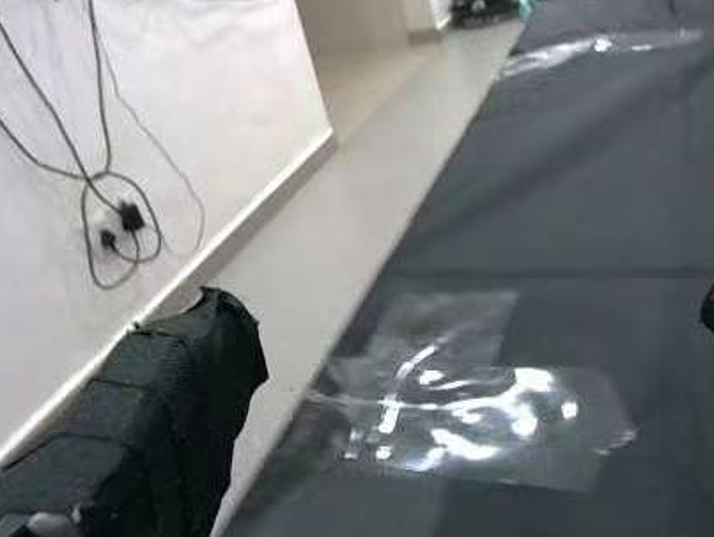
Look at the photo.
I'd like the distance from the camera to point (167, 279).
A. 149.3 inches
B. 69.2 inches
B
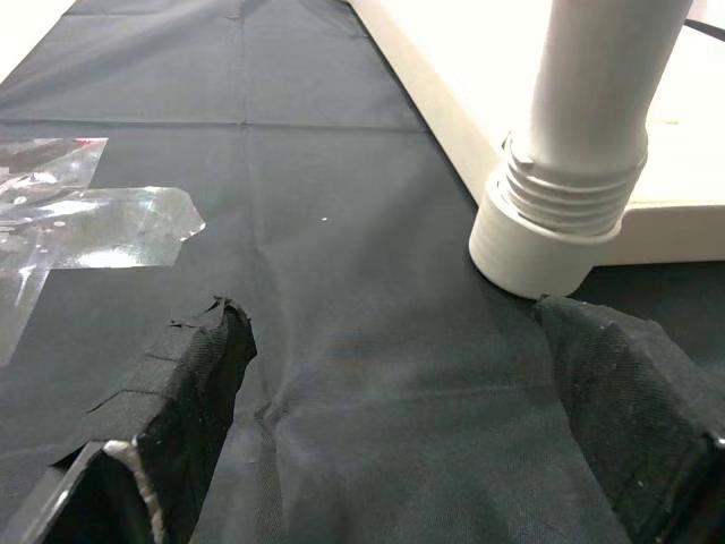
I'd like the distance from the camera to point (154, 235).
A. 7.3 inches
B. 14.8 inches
A
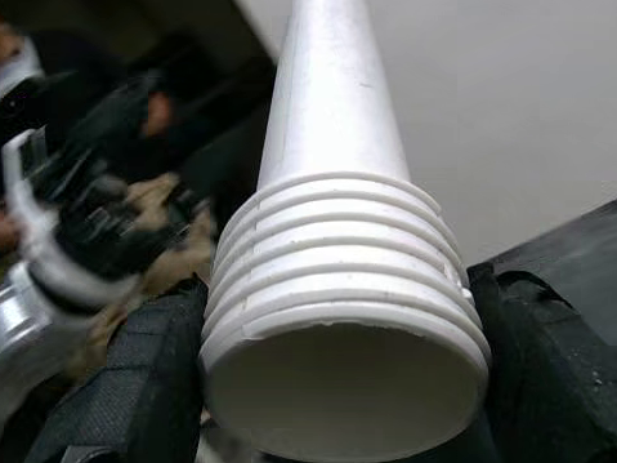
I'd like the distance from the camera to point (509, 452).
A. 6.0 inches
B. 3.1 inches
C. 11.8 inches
B
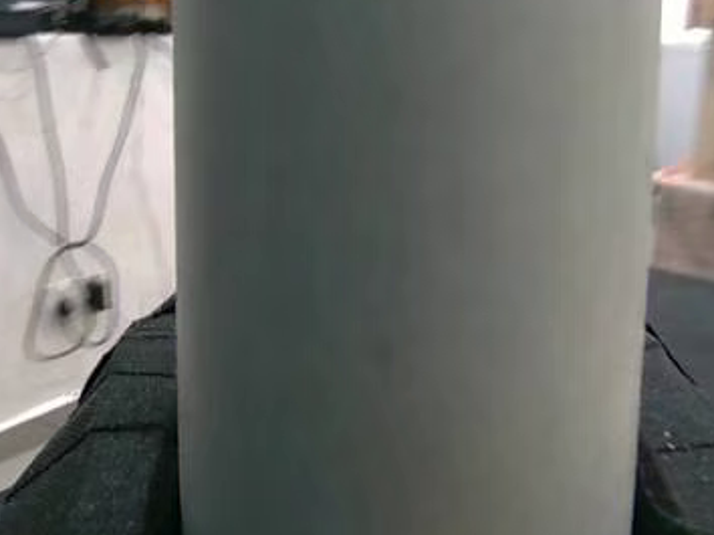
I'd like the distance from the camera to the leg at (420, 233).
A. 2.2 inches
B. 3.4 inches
A
